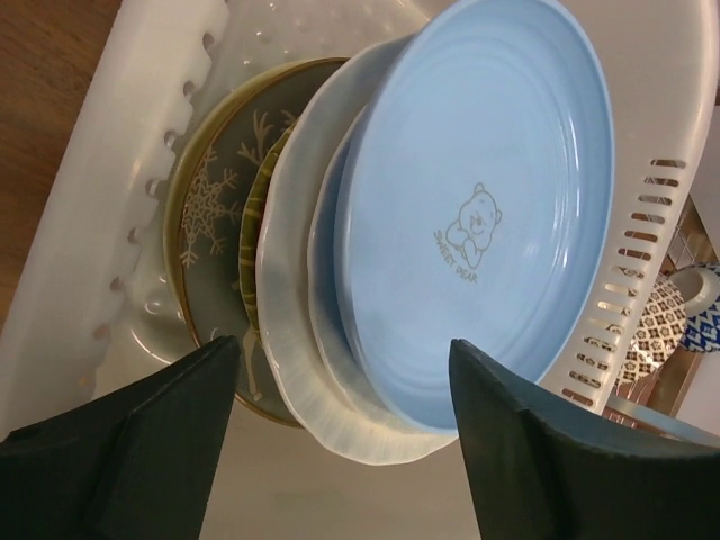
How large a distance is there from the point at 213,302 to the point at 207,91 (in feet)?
0.369

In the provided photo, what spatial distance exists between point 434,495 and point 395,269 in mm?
153

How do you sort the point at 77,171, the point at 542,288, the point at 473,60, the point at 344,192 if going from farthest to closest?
1. the point at 542,288
2. the point at 473,60
3. the point at 344,192
4. the point at 77,171

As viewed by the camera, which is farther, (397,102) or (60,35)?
(60,35)

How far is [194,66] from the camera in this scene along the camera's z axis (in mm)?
96

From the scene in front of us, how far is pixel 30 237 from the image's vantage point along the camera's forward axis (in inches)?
8.15

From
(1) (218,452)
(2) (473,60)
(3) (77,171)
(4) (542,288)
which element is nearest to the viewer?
(3) (77,171)

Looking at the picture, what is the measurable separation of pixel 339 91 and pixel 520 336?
0.173 meters

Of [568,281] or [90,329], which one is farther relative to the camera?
[568,281]

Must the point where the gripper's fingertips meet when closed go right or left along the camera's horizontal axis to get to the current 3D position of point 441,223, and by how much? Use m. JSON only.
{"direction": "right", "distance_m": 0.042}

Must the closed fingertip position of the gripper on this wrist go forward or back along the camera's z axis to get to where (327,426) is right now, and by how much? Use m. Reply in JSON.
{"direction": "forward", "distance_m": 0.036}

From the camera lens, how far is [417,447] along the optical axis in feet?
0.736

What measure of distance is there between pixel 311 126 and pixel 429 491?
218 mm

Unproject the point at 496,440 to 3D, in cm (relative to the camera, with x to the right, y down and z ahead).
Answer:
(2.8, 3.6, 9.5)

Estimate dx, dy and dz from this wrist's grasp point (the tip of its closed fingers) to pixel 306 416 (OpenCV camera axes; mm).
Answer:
(-16, 33, 28)

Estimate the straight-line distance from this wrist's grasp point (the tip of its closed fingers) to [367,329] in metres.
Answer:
0.034

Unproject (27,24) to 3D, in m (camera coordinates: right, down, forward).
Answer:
(-0.146, -0.107, 0.187)

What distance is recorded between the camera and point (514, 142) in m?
0.220

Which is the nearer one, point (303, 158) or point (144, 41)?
point (144, 41)

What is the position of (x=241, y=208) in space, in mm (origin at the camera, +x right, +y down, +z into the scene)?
(-62, -32, 217)

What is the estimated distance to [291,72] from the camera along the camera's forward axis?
209 mm

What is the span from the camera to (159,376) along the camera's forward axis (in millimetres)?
104

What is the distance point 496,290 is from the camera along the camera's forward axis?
239 millimetres

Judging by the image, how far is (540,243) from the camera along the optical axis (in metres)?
0.256

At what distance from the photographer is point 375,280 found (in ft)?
0.593

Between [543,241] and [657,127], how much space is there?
0.329 ft

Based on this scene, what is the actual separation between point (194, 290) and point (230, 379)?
0.078 m
